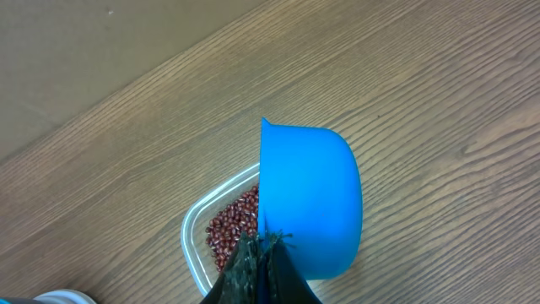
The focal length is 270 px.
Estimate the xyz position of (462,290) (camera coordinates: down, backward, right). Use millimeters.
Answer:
(143, -277, 200)

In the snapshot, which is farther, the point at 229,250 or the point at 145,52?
the point at 145,52

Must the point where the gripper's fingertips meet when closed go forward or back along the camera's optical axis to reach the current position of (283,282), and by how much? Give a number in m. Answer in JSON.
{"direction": "back", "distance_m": 0.033}

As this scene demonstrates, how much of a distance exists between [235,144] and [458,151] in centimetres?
27.9

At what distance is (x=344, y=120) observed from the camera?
365 mm

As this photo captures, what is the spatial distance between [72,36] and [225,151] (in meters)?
0.258

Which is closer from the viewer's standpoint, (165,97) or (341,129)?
(341,129)

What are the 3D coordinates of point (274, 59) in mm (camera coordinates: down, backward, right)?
(-141, -423, 11)

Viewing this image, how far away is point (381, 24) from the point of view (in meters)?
0.408

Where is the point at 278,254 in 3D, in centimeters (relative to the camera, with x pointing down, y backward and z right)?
(2.9, -7.6, 0.3)

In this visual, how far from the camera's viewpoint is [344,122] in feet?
1.197

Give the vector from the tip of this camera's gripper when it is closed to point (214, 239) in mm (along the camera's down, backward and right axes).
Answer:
(64, -210, -59)

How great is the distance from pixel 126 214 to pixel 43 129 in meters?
0.229

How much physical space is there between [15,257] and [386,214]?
509 mm

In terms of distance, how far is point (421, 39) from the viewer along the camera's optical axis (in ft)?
1.269

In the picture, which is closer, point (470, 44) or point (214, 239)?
point (214, 239)

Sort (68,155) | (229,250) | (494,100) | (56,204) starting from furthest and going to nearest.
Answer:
1. (68,155)
2. (56,204)
3. (494,100)
4. (229,250)

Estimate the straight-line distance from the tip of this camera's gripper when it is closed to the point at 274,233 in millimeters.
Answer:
8

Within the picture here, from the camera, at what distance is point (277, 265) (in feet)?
0.230

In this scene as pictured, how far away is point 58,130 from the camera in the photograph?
0.456 m

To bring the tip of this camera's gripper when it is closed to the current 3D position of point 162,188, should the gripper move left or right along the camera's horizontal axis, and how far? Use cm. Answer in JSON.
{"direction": "left", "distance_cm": 14.7}

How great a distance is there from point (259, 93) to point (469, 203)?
0.297 m

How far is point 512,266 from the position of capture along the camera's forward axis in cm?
27.6

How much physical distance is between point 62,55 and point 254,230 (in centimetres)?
35.9

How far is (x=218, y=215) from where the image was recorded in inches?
12.27

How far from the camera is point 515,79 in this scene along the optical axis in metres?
0.341

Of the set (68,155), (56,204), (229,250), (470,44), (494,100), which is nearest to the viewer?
(229,250)
